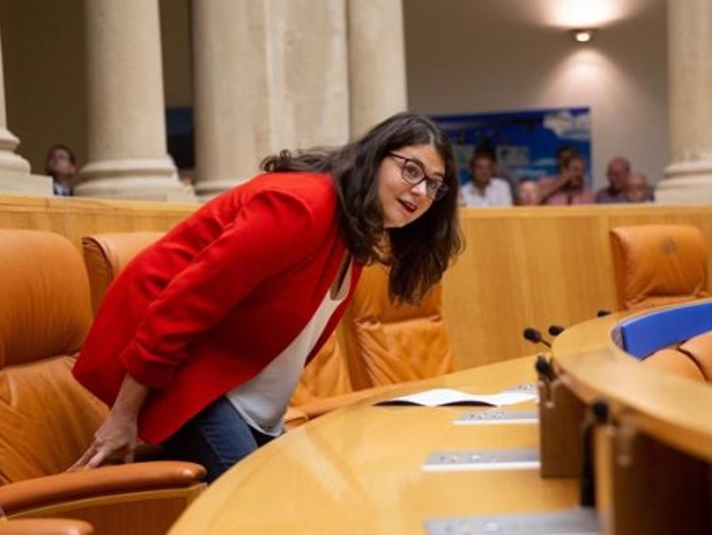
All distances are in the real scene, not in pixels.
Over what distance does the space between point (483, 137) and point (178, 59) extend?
2.90 meters

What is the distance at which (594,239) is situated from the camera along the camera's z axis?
7001mm

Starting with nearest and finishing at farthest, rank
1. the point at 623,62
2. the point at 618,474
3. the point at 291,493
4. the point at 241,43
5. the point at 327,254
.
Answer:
the point at 618,474 < the point at 291,493 < the point at 327,254 < the point at 241,43 < the point at 623,62

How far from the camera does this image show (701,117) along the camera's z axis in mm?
8270

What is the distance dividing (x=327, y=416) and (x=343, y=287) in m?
0.37

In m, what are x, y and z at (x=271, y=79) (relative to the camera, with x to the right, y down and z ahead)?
(-0.49, -1.10, 7.59)

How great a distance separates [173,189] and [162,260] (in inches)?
122

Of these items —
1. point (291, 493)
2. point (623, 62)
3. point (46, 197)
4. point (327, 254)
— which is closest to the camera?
point (291, 493)

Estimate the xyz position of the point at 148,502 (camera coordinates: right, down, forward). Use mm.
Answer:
(-399, 452, 2510)

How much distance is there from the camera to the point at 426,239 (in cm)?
309

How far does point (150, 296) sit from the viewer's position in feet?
9.07

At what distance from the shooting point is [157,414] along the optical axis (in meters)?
2.73

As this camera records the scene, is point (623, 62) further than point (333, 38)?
Yes

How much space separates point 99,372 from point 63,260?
1.18 ft

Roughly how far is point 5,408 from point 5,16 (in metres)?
9.95

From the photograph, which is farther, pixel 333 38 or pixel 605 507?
pixel 333 38

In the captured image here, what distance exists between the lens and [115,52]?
18.7ft

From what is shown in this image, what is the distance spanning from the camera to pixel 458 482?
6.42 feet

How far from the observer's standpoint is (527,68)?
39.6ft

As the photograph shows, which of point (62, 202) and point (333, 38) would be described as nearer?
point (62, 202)

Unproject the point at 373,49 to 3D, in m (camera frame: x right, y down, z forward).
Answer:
(0.10, -1.30, 7.73)

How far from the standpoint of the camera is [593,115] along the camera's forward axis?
39.1ft

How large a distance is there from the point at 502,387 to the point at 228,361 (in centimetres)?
76
